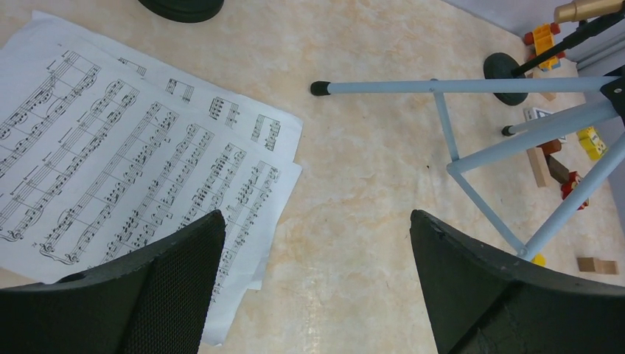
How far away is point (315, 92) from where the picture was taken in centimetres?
42.6

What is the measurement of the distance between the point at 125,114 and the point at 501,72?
0.639m

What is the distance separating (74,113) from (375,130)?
35.5 cm

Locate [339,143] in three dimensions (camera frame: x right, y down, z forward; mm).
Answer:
(29, -45, 429)

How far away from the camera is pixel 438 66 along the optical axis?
563 mm

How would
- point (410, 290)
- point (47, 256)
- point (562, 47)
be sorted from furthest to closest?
1. point (562, 47)
2. point (410, 290)
3. point (47, 256)

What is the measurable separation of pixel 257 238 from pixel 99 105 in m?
0.208

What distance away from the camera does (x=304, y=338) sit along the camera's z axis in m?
0.340

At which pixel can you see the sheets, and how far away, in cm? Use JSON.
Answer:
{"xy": [125, 162], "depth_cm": 31.2}

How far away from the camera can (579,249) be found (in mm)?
592

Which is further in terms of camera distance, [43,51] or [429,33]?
[429,33]

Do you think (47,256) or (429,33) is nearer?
(47,256)

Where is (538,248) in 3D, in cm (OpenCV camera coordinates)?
(23.1, 7.4, 33.0)

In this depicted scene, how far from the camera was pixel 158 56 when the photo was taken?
35.7 cm

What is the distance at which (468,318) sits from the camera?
92 millimetres

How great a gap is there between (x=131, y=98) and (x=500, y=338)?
0.370 metres

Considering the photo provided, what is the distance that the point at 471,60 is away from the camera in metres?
0.613

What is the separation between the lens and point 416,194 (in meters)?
0.460
